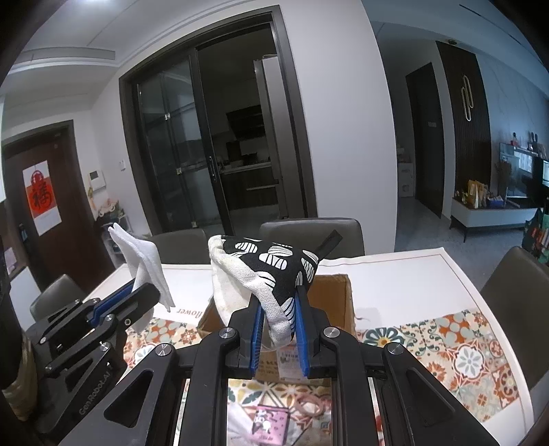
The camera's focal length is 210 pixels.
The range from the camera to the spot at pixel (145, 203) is 1.69 metres.
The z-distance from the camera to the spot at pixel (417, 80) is 1.87 metres.
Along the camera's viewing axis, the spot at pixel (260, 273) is 0.11 metres out.
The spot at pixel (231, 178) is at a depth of 3.41 metres.
